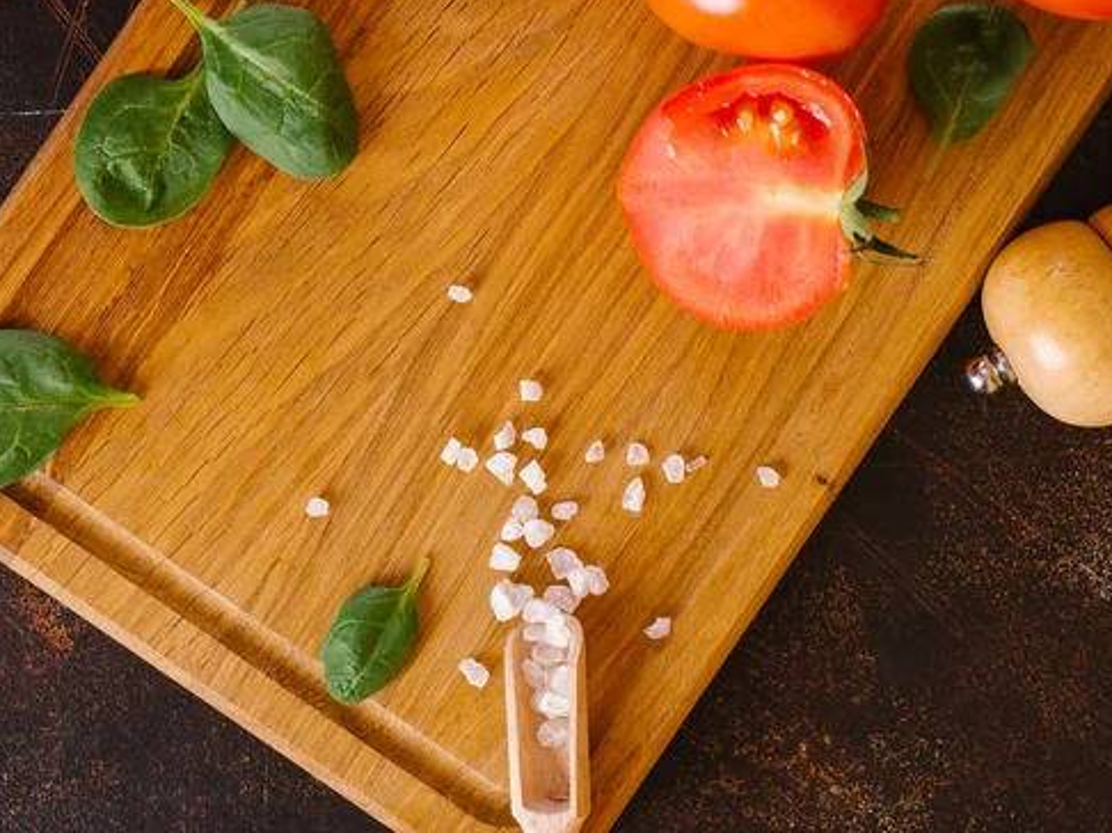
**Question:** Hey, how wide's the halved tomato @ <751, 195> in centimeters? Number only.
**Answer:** 6.6

